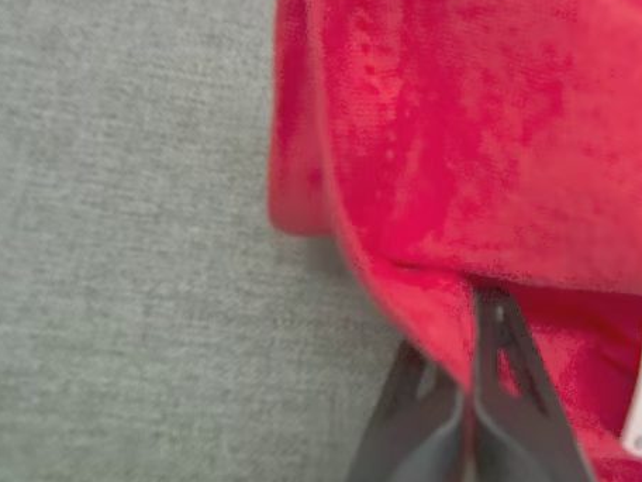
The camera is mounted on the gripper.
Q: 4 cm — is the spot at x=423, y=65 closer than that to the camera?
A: no
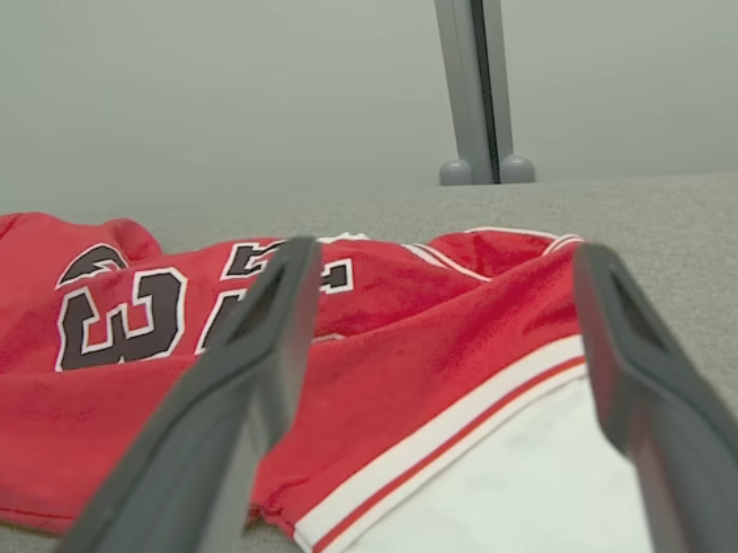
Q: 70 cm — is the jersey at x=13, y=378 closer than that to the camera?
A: yes
